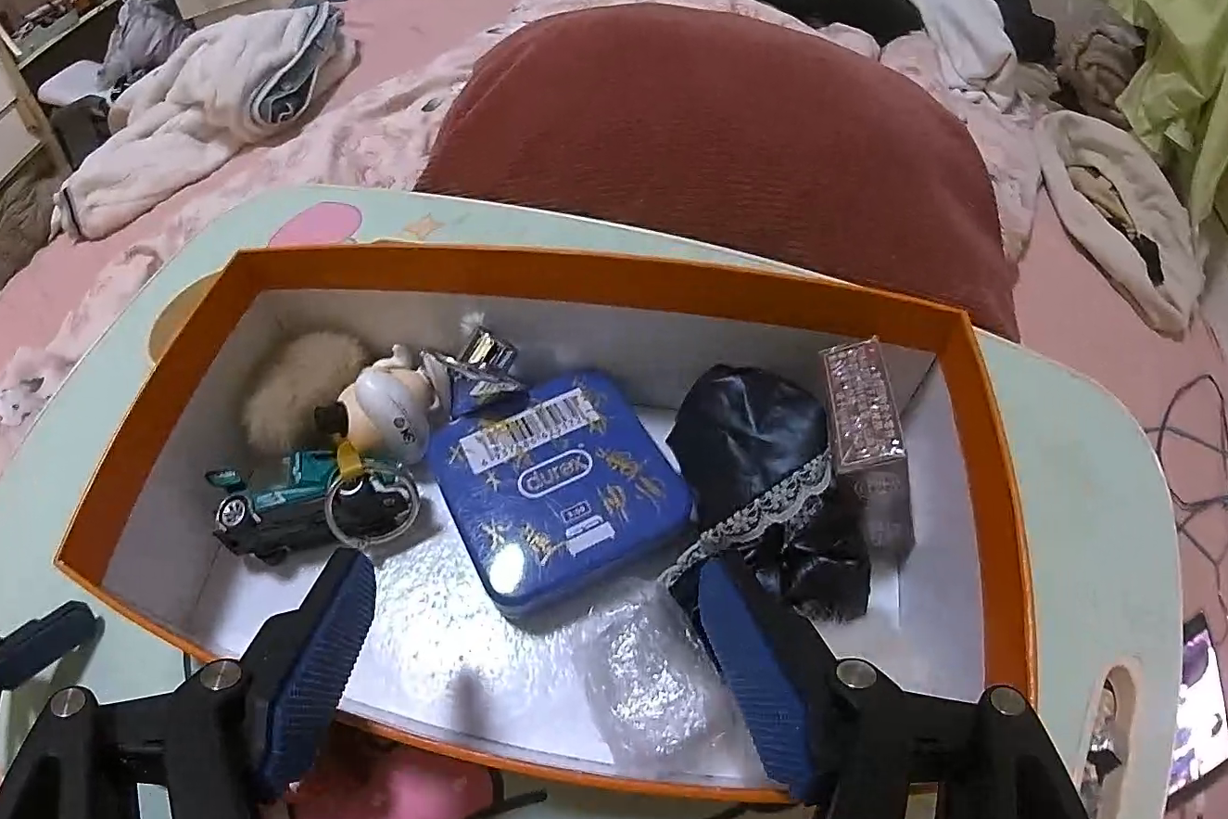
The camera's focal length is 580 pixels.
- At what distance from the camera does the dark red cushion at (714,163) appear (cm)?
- 24 cm from the camera.
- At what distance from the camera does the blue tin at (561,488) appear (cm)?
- 16 cm from the camera.
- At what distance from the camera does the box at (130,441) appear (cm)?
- 14 cm from the camera.
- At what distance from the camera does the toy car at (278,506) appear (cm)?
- 16 cm from the camera.
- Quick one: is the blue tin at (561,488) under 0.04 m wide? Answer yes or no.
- No
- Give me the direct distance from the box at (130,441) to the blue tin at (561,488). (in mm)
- 128 mm or so.
